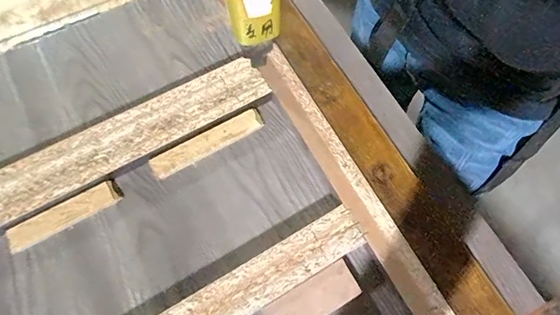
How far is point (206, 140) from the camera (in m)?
0.377
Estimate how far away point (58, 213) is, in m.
0.346
